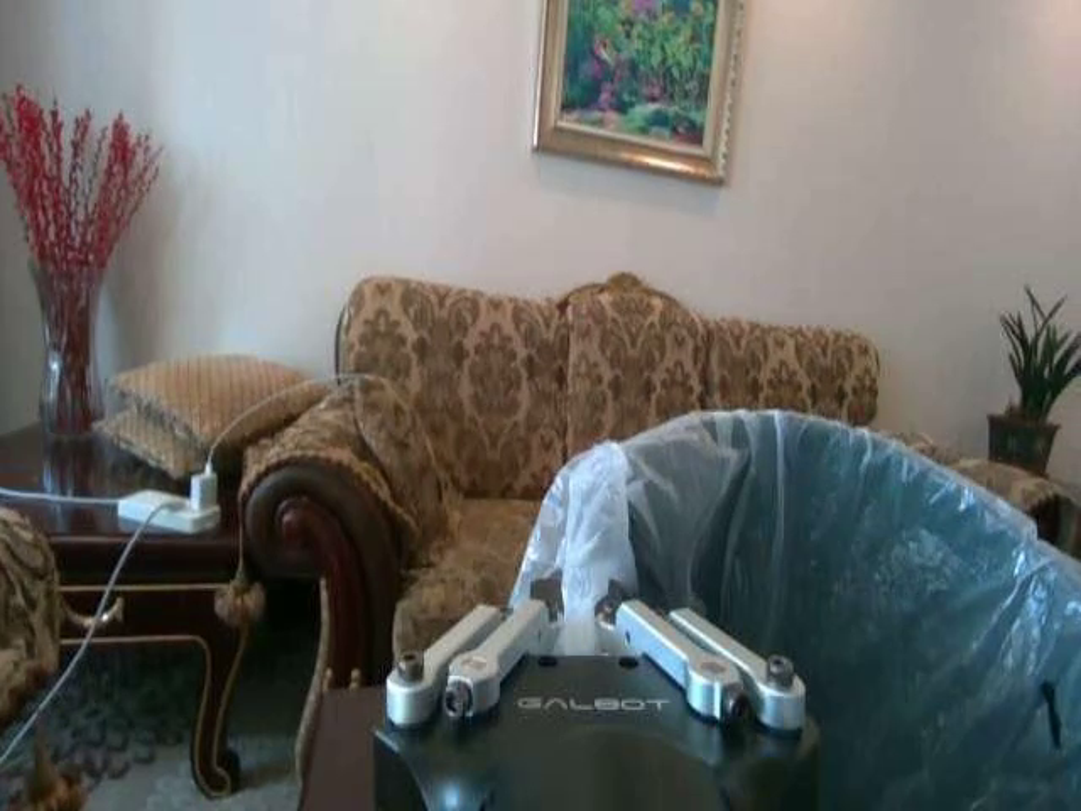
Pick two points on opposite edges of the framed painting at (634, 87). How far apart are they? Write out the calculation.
Physical size ~ 79.5 cm
Opposite edges: (538, 83), (737, 93)
Size in the image = sqrt((737 - 538)**2 + (93 - 83)**2) = 199 px
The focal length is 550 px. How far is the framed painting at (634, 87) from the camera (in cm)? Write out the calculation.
Distance from the camera = focal length * physical size / size in the image = 550 * 79.5 / 199 = 219.7 cm
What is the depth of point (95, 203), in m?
1.649
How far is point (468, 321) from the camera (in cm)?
176.6
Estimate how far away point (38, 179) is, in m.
1.525
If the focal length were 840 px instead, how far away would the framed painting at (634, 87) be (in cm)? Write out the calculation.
Distance from the camera = focal length * physical size / size in the image = 840 * 79.5 / 199 = 335.6 cm
